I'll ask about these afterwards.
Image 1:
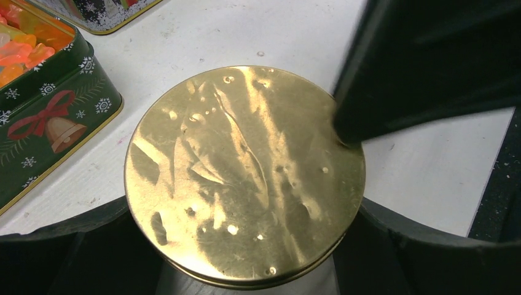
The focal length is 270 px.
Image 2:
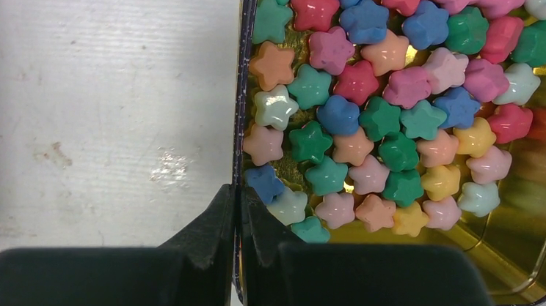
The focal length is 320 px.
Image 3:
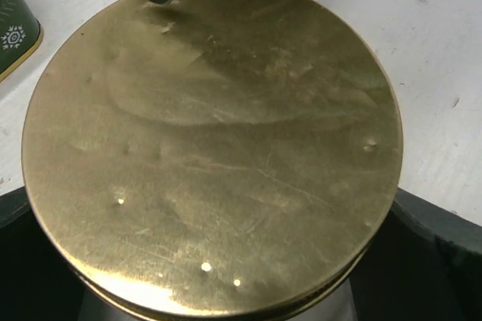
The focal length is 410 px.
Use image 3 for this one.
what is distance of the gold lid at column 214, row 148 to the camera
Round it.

9 cm.

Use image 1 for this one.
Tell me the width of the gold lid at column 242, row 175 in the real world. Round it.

8 cm.

